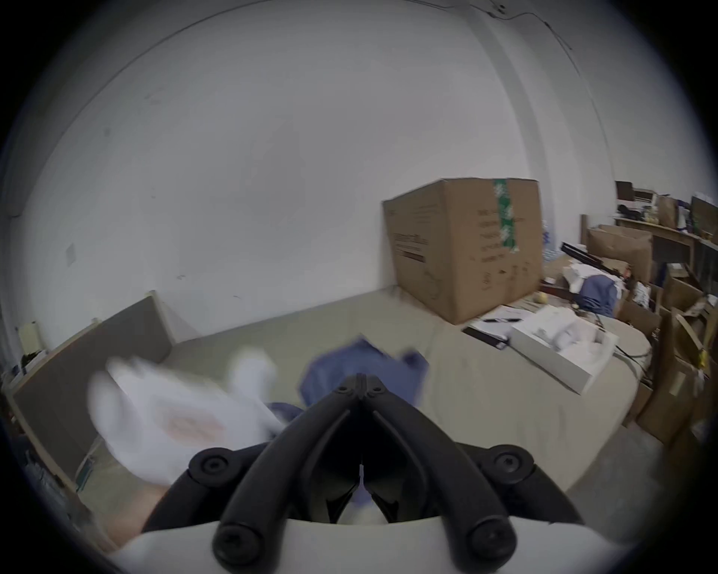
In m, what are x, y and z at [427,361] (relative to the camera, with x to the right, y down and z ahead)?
(0.193, 0.207, 0.552)

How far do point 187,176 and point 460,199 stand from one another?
1.369 m

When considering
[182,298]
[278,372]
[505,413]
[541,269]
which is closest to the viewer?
[505,413]

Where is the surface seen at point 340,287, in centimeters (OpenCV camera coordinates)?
(-10.4, 0.0, 120.5)

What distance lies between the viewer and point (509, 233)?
649mm

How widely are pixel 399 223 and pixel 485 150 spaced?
3.334 ft

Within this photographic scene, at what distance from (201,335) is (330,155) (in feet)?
4.312

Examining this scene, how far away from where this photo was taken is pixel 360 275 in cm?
121.4

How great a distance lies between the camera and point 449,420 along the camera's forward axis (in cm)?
35.5

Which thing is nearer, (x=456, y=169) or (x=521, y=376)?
(x=521, y=376)

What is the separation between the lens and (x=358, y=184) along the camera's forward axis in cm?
108.1

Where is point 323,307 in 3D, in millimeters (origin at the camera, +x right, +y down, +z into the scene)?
(-189, 107, 1133)

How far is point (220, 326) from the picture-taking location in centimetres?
109.4

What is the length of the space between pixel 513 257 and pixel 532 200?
0.894 ft

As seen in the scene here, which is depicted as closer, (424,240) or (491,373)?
(491,373)

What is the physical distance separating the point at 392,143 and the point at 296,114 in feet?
1.892

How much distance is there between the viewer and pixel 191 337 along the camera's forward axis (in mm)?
1058

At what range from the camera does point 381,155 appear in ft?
3.463

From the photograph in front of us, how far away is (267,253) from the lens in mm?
1070

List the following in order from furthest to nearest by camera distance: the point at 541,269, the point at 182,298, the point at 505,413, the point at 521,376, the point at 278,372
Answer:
the point at 182,298 > the point at 541,269 > the point at 278,372 > the point at 521,376 > the point at 505,413

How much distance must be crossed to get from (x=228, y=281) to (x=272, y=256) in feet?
0.972

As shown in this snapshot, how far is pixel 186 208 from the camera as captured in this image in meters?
0.889

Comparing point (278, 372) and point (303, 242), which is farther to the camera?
point (303, 242)
